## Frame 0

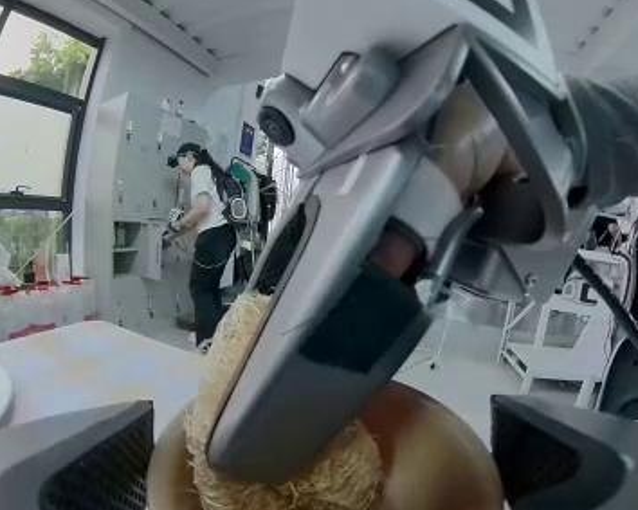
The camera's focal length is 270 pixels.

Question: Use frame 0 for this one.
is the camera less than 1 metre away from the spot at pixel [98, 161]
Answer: no

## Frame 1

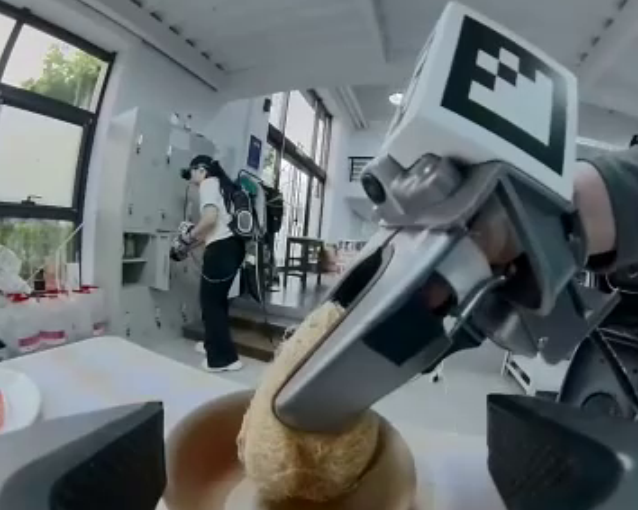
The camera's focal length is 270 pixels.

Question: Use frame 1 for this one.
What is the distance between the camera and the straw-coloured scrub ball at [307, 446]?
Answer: That's 0.12 metres.

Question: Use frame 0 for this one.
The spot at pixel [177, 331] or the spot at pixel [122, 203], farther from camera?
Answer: The spot at pixel [177, 331] is the more distant one.

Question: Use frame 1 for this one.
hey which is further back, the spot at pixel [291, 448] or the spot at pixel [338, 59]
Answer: The farther one is the spot at pixel [338, 59].

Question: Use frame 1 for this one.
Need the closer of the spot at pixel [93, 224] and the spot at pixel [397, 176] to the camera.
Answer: The spot at pixel [397, 176] is nearer.

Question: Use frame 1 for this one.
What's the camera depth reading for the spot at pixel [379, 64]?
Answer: It's roughly 2.28 metres from the lens.

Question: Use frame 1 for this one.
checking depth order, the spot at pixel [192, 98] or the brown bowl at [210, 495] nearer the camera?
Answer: It looks like the brown bowl at [210, 495] is nearer.

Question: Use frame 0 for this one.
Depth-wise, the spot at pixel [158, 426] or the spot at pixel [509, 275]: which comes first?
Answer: It's the spot at pixel [509, 275].

